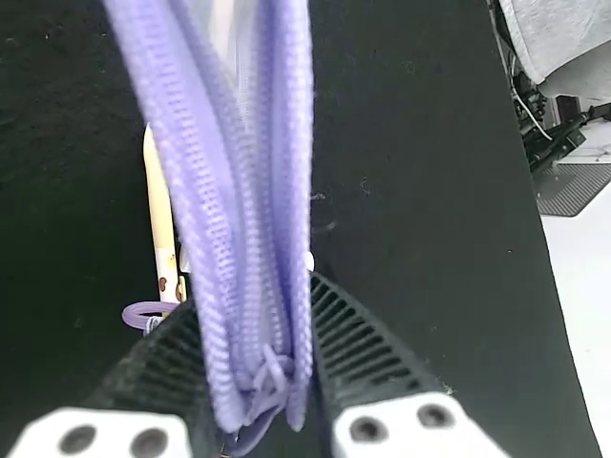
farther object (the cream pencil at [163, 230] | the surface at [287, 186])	the cream pencil at [163, 230]
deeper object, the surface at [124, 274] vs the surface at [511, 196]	the surface at [511, 196]
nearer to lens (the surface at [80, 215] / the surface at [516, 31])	the surface at [80, 215]
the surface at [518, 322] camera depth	16.2 inches
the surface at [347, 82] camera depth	12.0 inches
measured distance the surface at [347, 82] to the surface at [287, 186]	9.2 inches
